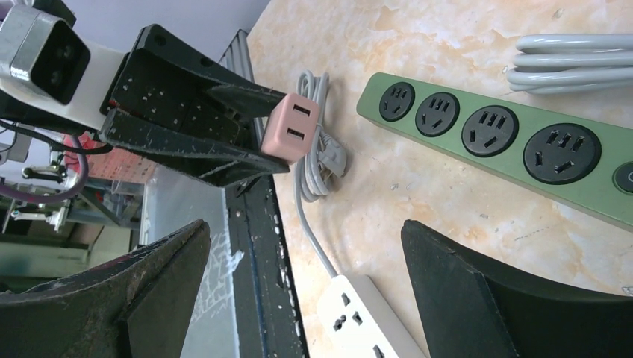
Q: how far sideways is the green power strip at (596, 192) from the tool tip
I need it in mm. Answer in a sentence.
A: The lateral shift required before the jaws line up with the green power strip at (596, 192) is 150 mm to the right.
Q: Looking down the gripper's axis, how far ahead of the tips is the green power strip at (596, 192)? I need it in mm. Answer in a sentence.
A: Looking down the gripper's axis, the fingertips are behind the green power strip at (596, 192) by 22 mm.
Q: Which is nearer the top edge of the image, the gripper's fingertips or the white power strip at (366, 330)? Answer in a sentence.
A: The gripper's fingertips are closer to the top edge than the white power strip at (366, 330).
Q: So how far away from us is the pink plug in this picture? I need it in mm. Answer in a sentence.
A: The depth of the pink plug is 211 mm.
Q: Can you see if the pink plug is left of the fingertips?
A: Yes.
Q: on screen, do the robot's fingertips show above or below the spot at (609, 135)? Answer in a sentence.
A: The robot's fingertips appear below the spot at (609, 135) in the picture.
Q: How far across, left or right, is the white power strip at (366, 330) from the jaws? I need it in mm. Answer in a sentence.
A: The lateral offset of the white power strip at (366, 330) from the gripper fingertips is 42 mm to the right.
